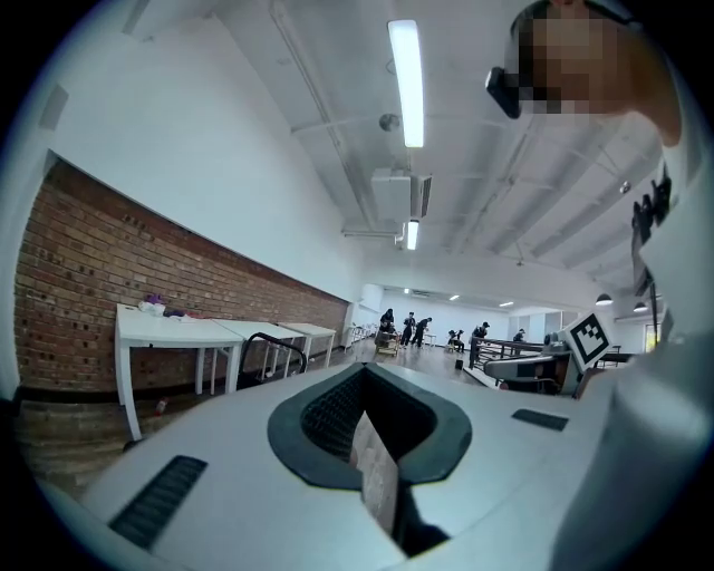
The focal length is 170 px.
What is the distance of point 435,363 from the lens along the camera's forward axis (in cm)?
458.1

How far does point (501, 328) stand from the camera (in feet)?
17.040

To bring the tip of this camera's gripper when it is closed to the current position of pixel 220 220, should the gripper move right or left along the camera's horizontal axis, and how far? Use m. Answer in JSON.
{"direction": "left", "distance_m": 1.195}

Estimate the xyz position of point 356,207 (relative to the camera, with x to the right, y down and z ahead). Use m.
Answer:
(-0.080, -1.489, 3.155)

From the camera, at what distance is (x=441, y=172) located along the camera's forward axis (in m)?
2.193

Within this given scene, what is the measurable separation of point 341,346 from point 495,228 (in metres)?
5.091

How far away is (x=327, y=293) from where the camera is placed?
11.890 feet

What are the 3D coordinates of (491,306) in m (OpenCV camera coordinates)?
(5.039, 0.886, 5.502)

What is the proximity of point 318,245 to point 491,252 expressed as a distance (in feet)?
15.714

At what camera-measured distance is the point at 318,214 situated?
2.583 meters

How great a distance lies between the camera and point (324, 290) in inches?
124.20

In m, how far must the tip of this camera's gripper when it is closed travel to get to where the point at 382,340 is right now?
5.406

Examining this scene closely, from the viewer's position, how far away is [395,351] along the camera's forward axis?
5.126 metres

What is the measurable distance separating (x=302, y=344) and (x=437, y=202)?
11.992 feet

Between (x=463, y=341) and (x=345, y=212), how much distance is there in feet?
19.516

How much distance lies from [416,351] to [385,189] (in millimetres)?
5728

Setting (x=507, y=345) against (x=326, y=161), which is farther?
(x=507, y=345)

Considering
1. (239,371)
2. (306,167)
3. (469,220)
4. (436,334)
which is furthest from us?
(436,334)

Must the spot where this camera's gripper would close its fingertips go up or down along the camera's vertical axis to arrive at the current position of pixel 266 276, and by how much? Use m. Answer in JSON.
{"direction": "up", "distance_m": 0.143}

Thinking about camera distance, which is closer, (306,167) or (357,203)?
(306,167)

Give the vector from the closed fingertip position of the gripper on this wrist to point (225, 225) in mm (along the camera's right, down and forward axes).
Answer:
(-1180, -554, 1085)

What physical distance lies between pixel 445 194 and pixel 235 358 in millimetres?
3645

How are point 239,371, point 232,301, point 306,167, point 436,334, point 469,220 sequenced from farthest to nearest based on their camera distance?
point 436,334
point 469,220
point 306,167
point 232,301
point 239,371

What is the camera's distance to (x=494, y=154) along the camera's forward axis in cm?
159.7

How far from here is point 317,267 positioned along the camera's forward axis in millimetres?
2813

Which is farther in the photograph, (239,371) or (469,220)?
(469,220)

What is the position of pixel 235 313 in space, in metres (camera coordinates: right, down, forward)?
(-1.330, 0.329, 1.545)
